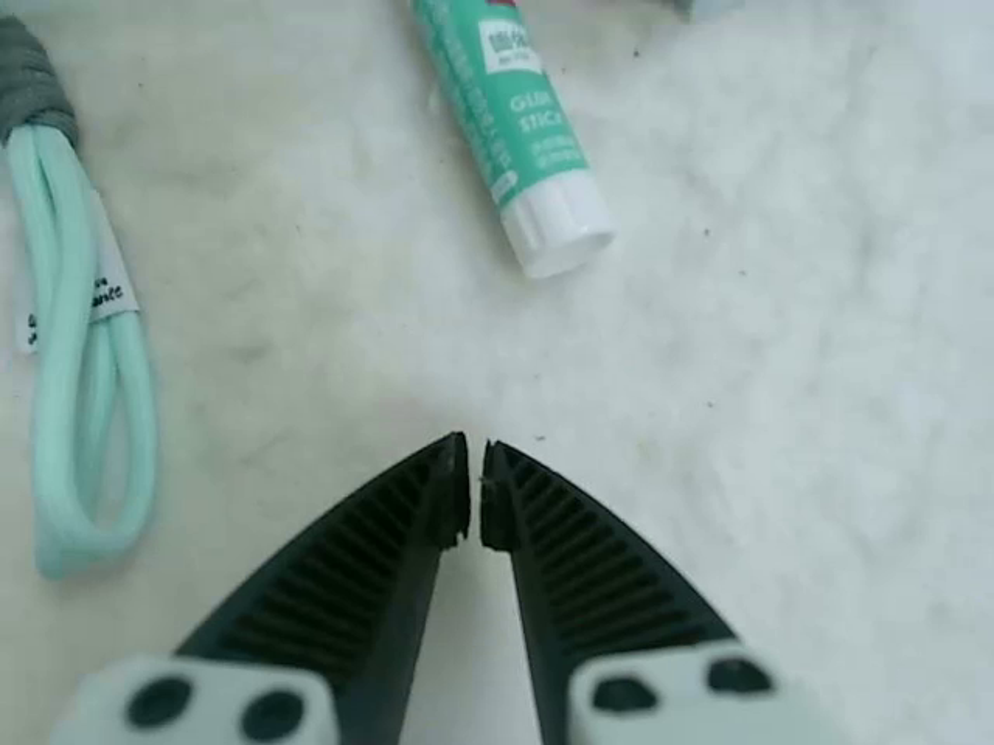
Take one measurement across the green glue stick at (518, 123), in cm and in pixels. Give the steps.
Actual size ≈ 2.1 cm
Endpoints: (469, 145), (560, 105)
Apparent size = √((560 - 469)² + (145 - 105)²) = 99 px
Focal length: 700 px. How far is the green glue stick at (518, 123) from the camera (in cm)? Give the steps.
Depth = focal length · actual size / apparent size = 700 · 2.1 / 99 = 14.8 cm
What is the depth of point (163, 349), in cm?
16.3
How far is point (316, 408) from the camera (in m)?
0.16
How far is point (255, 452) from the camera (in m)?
0.16
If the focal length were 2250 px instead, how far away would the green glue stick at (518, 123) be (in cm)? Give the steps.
Depth = focal length · actual size / apparent size = 2250 · 2.1 / 99 = 47.7 cm
